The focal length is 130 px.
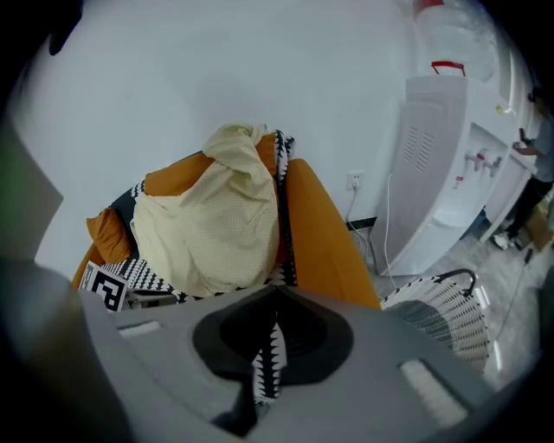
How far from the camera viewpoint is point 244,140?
0.260 meters

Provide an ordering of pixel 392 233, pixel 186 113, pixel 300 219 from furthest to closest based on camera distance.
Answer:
pixel 392 233 > pixel 186 113 > pixel 300 219

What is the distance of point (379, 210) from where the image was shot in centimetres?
58.7

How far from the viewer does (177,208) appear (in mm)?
289

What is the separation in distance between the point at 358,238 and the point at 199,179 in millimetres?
875

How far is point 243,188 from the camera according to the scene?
0.274 meters

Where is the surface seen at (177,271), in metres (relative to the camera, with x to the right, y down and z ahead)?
(-0.263, 0.132, 0.282)

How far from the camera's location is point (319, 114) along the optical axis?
35.9 cm

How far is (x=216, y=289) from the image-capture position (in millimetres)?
282

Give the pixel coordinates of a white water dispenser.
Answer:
(436, 164)

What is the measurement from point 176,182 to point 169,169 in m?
0.086

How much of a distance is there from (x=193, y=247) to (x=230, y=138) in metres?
0.274

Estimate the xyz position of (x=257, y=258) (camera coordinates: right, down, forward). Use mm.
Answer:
(-43, 77, 265)

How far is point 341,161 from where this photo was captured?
48.1cm

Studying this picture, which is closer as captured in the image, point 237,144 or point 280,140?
point 237,144

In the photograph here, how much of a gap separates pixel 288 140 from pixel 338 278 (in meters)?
0.446

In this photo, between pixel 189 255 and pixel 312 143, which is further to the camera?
pixel 312 143

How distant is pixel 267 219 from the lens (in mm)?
288
